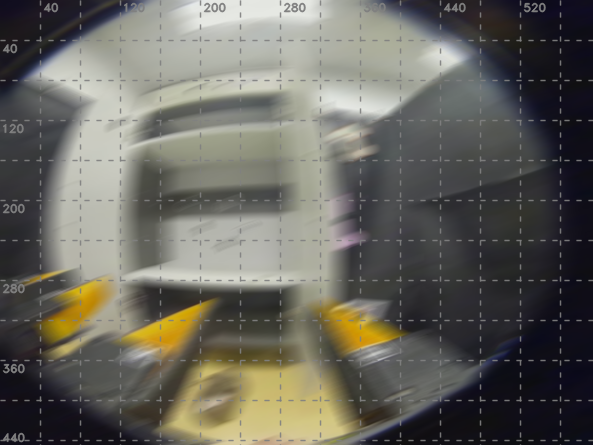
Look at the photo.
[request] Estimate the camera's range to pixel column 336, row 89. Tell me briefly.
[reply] 135.0 centimeters from the camera.
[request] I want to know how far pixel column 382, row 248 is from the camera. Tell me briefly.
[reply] Roughly 100.2 centimeters.
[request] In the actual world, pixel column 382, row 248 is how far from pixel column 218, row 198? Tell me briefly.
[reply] Looks like 86.2 centimeters.
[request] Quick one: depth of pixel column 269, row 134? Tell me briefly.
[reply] The depth is 51.7 centimeters.
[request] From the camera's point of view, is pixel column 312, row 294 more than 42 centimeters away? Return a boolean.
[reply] false
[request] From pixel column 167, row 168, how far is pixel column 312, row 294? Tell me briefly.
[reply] Looks like 77.8 centimeters.
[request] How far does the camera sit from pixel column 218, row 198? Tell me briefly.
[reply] Roughly 70.4 centimeters.
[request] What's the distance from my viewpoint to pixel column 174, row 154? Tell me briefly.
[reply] Close to 55.1 centimeters.
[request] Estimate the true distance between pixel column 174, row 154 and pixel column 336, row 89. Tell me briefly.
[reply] Just about 156.8 centimeters.
